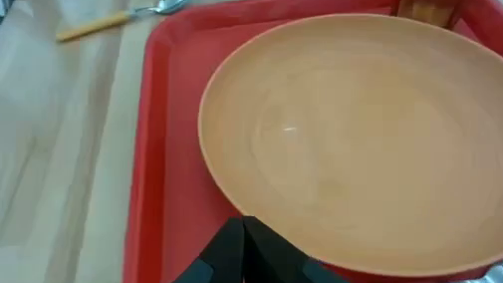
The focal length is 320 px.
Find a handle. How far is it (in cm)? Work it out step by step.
Location: (120, 18)
Endpoints: (57, 40), (130, 14)
Size in pixels = √((130 − 57)² + (40 − 14)²) = 77 px
Physical size ≈ 9.6 cm
Depth = focal length × physical size / size in pixels = 320 × 9.6 / 77 = 39.9 cm
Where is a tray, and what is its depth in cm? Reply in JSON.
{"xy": [181, 208], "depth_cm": 24.5}
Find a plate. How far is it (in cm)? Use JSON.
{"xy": [363, 117], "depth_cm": 26.8}
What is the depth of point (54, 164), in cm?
28.6
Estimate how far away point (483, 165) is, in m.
0.223
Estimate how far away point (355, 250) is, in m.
0.191
